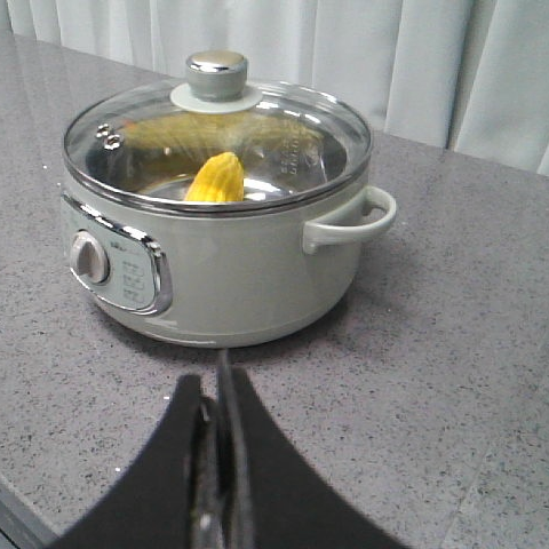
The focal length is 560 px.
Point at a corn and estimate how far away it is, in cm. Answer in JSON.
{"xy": [219, 182], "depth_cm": 47.5}
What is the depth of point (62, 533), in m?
0.33
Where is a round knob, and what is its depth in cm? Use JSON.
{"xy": [88, 257], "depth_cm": 40.4}
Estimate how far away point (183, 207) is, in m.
0.35
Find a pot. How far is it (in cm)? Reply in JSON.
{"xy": [241, 273], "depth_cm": 37.3}
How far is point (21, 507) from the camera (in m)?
0.35
